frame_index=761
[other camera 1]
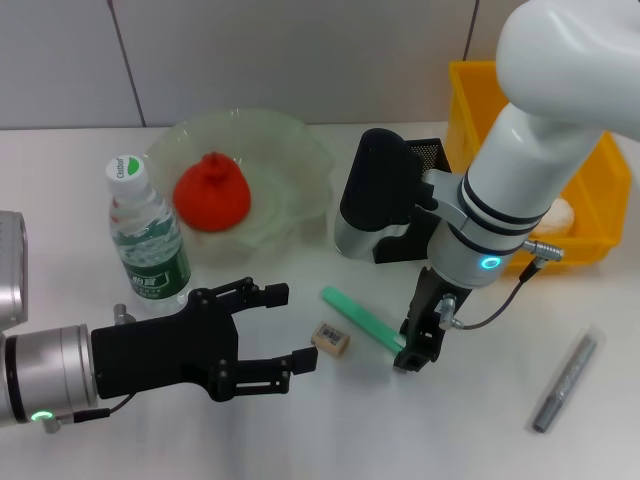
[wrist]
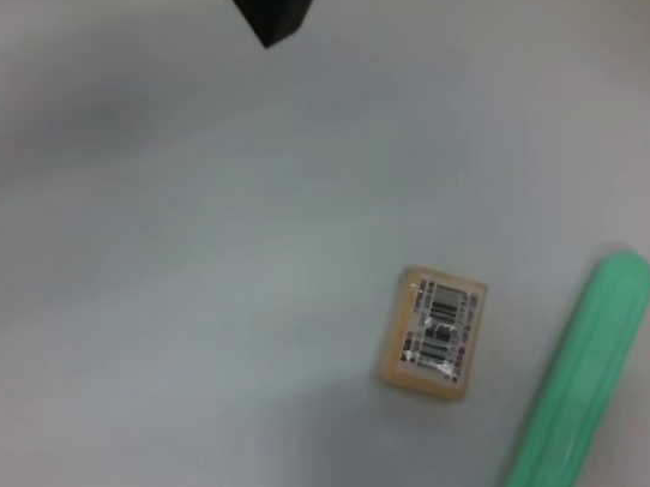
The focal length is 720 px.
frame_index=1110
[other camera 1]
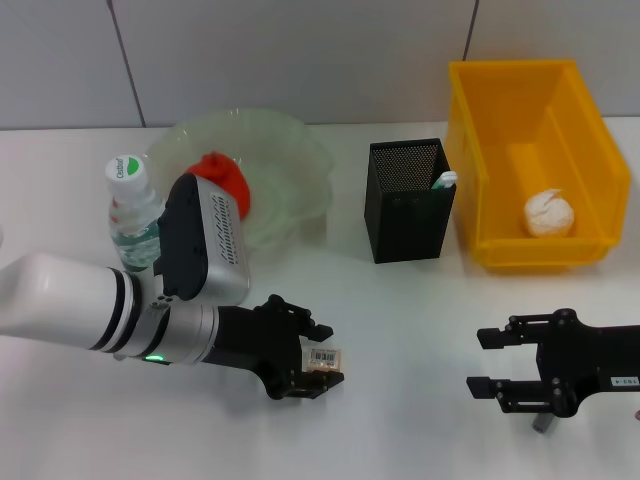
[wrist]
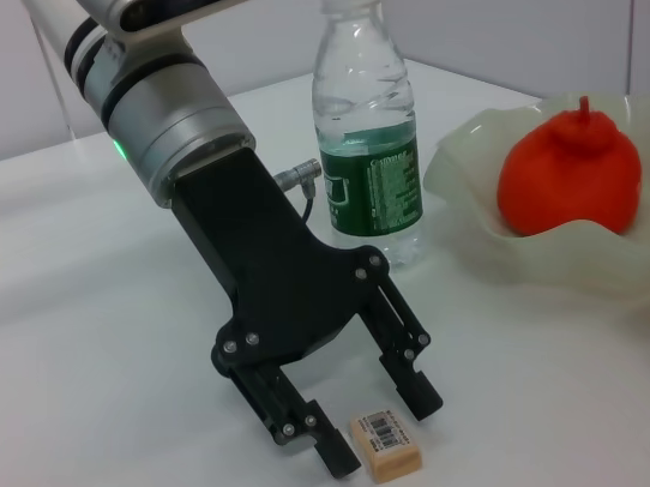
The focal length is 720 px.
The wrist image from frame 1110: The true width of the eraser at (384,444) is 2.2 centimetres.
